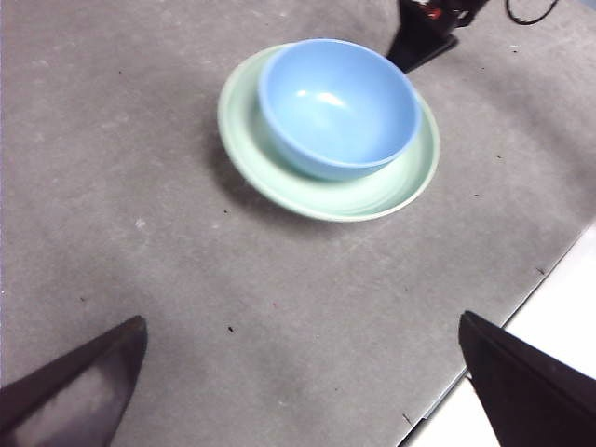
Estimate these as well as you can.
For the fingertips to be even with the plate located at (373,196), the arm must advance 11.3 inches.
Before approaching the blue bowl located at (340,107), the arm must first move 1.4 inches right and 1.2 inches up.
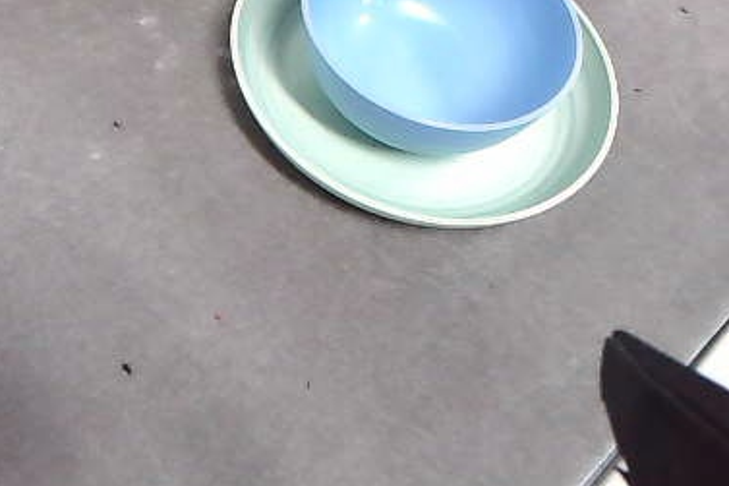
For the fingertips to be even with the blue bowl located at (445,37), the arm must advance 14.2 inches.
